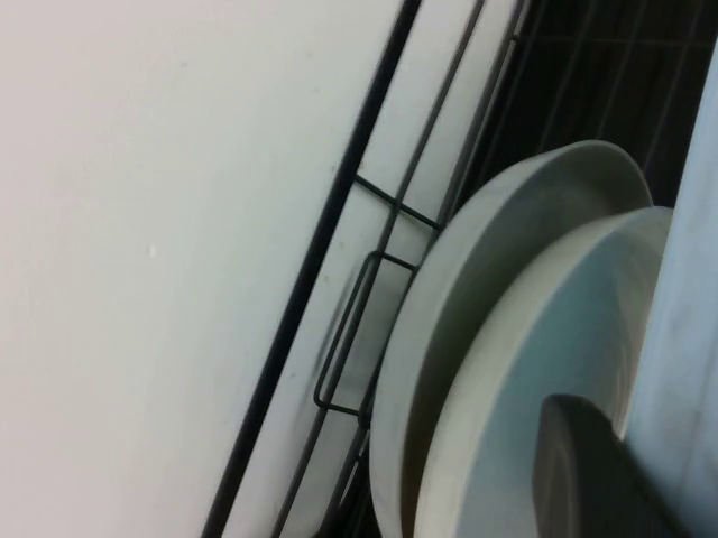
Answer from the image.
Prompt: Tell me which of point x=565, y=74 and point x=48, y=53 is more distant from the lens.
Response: Point x=565, y=74 is more distant.

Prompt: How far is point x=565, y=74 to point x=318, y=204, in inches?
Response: Around 7.9 inches.

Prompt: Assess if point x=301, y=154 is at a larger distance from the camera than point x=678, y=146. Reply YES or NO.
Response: NO

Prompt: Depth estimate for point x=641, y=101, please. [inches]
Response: Estimated at 15.6 inches.

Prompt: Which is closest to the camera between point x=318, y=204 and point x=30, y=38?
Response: Point x=30, y=38 is closer to the camera.

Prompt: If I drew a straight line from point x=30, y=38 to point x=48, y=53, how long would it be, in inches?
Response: Best guess: 0.3 inches.

